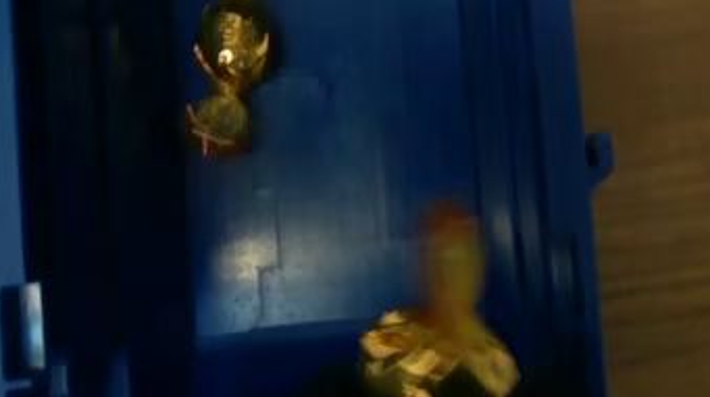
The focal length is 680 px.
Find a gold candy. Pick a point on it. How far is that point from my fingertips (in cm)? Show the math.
Where the fingertips would meet: pixel (449, 356), depth ≈ 9.9 cm
Gold candy: pixel (232, 48), depth ≈ 18.0 cm
Forward = object depth - fingertip depth = 18.0 - 9.9 = 8.1 cm
Right of the fingertips ≈ -5.7 cm
Down from the fingertips ≈ -5.7 cm
Distance = √(forward² + right² + down²) = √(8.1² + (-5.7)² + (-5.7)²) = 11.4 cm
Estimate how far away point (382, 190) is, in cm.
19.3
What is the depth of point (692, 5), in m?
0.213
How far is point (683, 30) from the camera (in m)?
0.212
